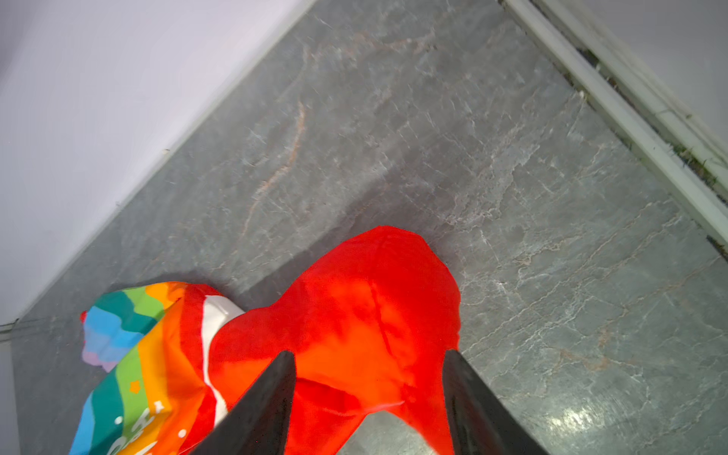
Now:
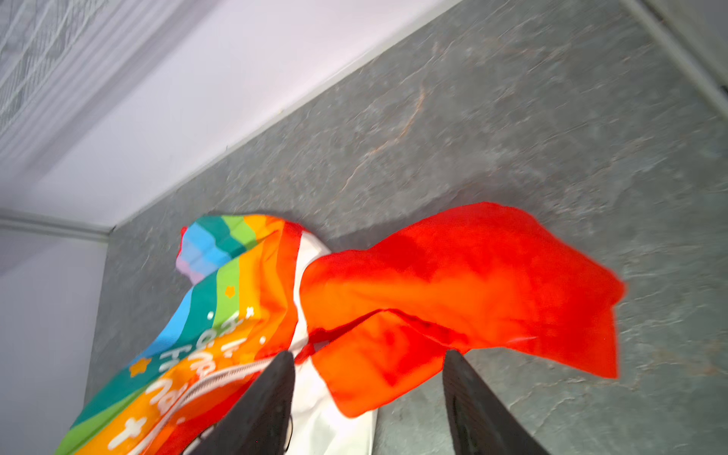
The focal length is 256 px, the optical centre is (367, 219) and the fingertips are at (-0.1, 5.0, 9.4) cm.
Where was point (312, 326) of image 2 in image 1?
[231, 403]
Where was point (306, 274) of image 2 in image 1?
[212, 347]
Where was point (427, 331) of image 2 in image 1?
[325, 402]
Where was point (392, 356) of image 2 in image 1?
[304, 430]
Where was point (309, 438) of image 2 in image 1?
out of view
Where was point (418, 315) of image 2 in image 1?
[317, 381]
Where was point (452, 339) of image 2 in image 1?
[346, 407]
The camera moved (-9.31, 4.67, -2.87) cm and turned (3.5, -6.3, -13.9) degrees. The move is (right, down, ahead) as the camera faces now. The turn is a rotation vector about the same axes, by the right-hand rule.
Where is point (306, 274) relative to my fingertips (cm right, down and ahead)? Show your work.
In image 1: (212, 347)
Lens distortion: small
Without the rotation = (212, 347) rotated by (-3.5, 6.3, 13.9) degrees = (218, 321)
Parallax in x = 218 − 306 = -88 px
Pixels from centre = 218 − 367 = -149 px
Depth = (focal length × move right − pixels from centre × move ahead) ÷ parallax = (256 × (-9.31) − (-149) × (-2.87)) ÷ (-88) = (-2383.36 − 427.63) ÷ (-88) = -2810.99 ÷ (-88) = 31.9 cm
Right of the camera ≈ -7.7 cm
Down from the camera ≈ 6.4 cm
Offset = (right, down, depth) − fingertips = (-7.7, 6.4, 31.9) − (-0.1, 5.0, 9.4) = (-7.6, 1.4, 22.5) cm
Would closing now pinch that exact spot? no
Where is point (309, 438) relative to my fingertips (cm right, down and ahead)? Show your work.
In image 1: out of view, so can't triangulate
Depth ≈ 27.4 cm
Right of the camera ≈ -6.3 cm
Down from the camera ≈ 22.0 cm
Offset = (right, down, depth) − fingertips = (-6.3, 22.0, 27.4) − (-0.1, 5.0, 9.4) = (-6.2, 17.0, 18.0) cm
Would closing now pinch that exact spot? no
